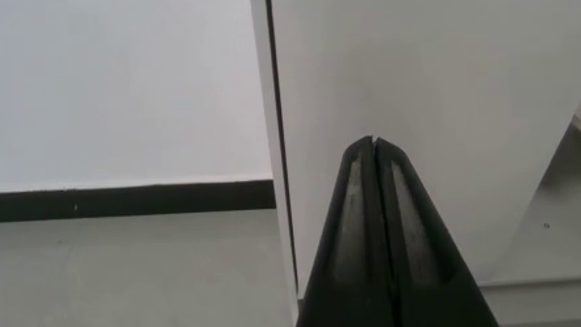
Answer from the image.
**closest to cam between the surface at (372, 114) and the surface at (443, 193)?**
the surface at (372, 114)

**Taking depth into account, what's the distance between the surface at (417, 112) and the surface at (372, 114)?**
approximately 3.5 cm

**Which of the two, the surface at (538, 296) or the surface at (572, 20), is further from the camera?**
the surface at (538, 296)

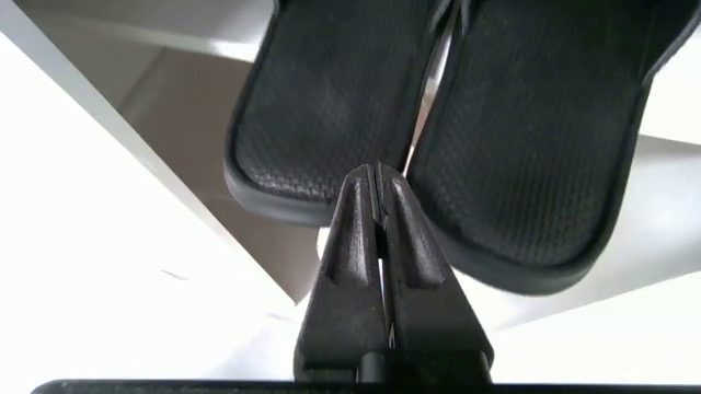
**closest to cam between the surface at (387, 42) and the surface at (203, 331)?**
the surface at (387, 42)

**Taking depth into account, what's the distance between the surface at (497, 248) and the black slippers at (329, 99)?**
approximately 9.9 cm

